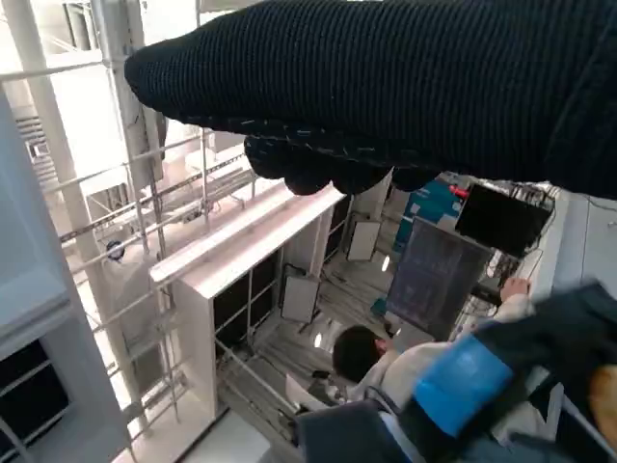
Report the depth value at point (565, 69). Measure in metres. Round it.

0.05 m

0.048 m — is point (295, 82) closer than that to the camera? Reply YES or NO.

NO

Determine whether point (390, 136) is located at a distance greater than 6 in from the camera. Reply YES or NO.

NO

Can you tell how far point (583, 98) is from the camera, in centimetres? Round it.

5 cm

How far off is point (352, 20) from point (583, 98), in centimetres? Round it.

4 cm

